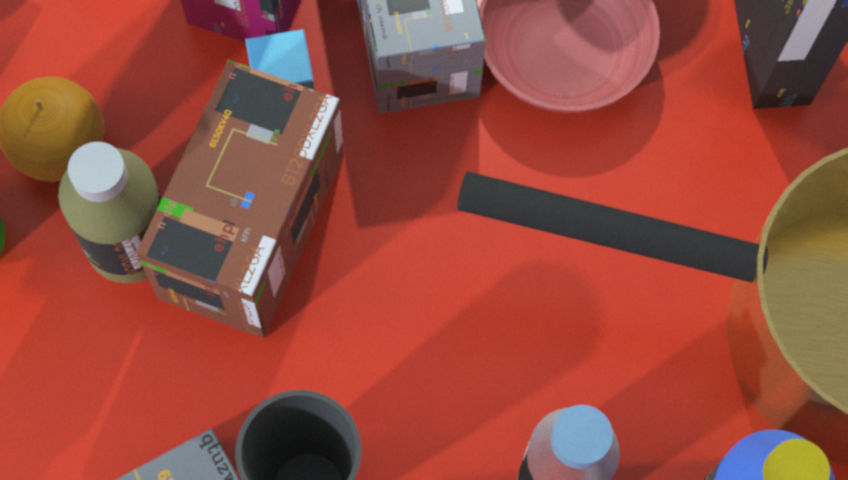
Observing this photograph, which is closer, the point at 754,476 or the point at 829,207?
the point at 754,476

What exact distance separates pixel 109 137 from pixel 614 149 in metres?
0.32

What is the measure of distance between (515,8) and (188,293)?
284 millimetres

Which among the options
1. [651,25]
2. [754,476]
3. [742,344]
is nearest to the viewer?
[754,476]

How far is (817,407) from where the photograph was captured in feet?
2.74

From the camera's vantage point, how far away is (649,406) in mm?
913

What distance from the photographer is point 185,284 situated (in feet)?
2.87

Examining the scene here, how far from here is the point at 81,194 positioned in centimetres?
83.9

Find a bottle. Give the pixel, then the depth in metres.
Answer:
(109, 207), 0.847 metres

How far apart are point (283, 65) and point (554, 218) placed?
21.7cm

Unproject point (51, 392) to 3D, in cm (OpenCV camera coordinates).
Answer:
(-22.0, 9.0, 90.9)

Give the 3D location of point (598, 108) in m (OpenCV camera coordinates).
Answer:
(0.107, -0.081, 0.949)

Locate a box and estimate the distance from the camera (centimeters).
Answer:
(244, 198), 86.4 centimeters

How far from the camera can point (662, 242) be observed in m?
0.84

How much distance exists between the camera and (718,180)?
964 mm

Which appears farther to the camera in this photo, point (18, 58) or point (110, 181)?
point (18, 58)

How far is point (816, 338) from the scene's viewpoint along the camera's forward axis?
3.035 feet

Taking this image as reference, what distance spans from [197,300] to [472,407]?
173mm

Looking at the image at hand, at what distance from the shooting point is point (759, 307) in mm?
840
